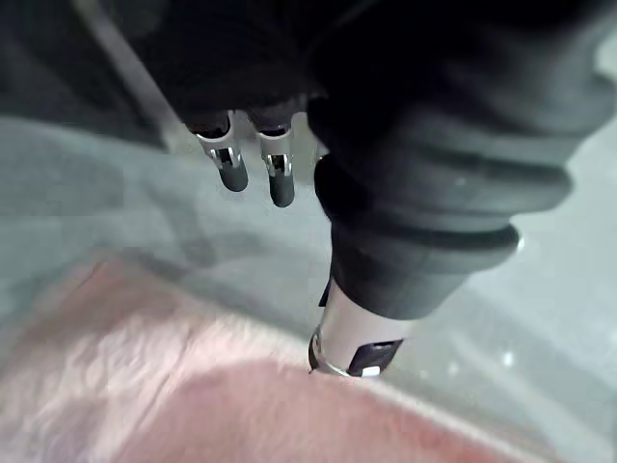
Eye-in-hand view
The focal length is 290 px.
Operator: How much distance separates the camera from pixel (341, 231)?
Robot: About 0.068 m
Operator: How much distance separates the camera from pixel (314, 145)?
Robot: About 0.196 m
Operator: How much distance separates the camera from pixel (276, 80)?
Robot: About 0.083 m
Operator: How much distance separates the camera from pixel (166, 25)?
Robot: About 0.077 m
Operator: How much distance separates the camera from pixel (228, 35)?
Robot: About 0.079 m
